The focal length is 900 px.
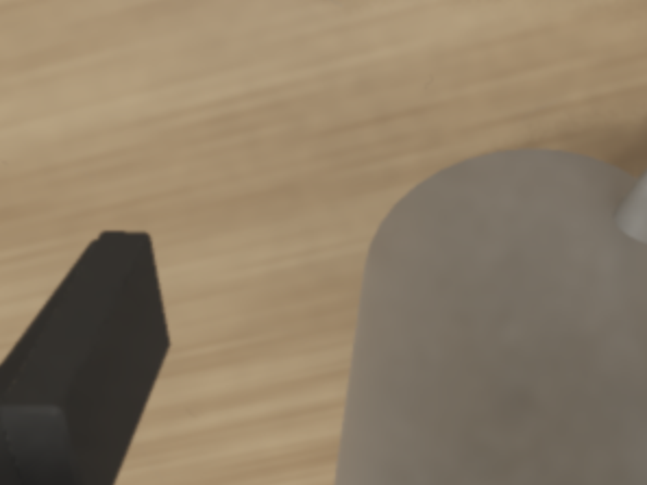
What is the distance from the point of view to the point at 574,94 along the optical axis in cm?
19.4

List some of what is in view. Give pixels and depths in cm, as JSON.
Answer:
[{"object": "mug", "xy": [569, 372], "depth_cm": 14.8}]

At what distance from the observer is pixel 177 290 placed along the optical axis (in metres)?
0.242

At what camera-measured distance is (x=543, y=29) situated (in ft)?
0.608

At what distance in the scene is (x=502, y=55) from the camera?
0.190 meters

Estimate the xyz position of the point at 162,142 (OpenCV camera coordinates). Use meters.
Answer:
(-0.037, -0.023, 0.215)

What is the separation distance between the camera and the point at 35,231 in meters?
0.236

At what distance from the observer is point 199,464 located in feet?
0.927

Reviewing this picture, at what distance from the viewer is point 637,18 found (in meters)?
0.181

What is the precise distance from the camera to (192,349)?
0.254 metres
